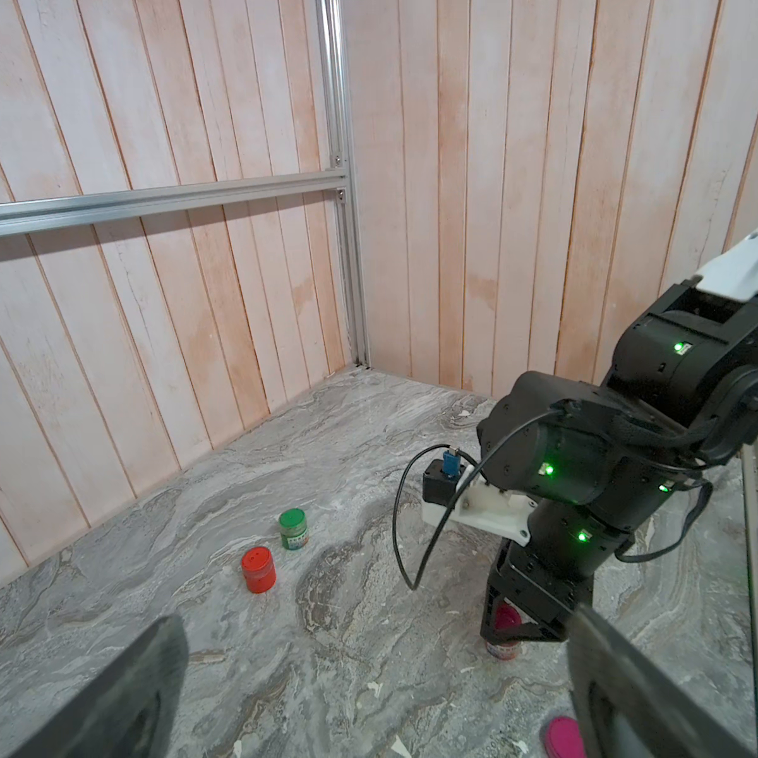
In top-left-origin pixel coordinates, would checking whether the y of the jar at pixel (504,621) exceeds the y of the loose pink lid at pixel (564,735) return true? Answer: no
To centre the loose pink lid at pixel (564,735) in view, should the wrist camera pan left or right? Answer: right
